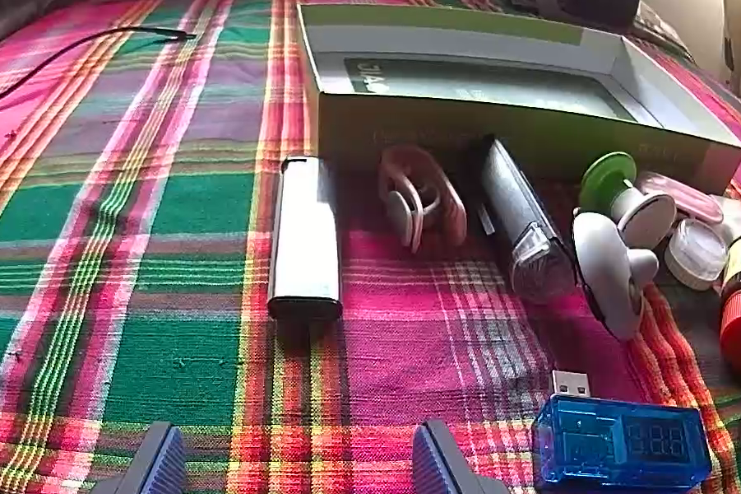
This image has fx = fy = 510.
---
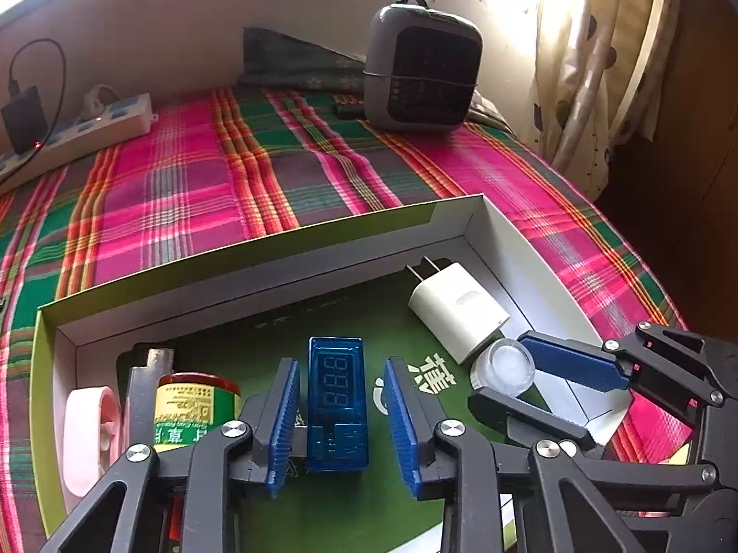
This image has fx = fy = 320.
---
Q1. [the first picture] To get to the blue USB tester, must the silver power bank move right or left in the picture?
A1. Right.

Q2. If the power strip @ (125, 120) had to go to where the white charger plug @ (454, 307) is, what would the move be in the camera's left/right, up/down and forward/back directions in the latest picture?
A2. Right 0.262 m; down 0.172 m; back 0.100 m.

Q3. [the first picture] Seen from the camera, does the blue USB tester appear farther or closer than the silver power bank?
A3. Closer.

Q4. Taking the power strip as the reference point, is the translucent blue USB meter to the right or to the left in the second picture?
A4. Right.

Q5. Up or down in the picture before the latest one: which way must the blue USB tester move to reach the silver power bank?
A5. Up.

